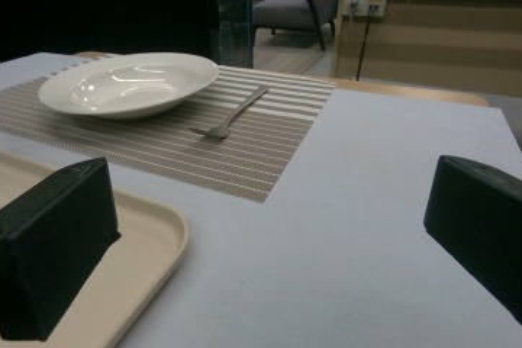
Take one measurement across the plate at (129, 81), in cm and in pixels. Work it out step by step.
Real size ≈ 20.0 cm
Opposite edges: (39, 92), (213, 81)
Size in pixels = √((213 − 39)² + (92 − 81)²) = 174 px
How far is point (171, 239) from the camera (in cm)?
21.0
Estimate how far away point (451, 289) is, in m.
0.18
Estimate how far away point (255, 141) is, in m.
0.32
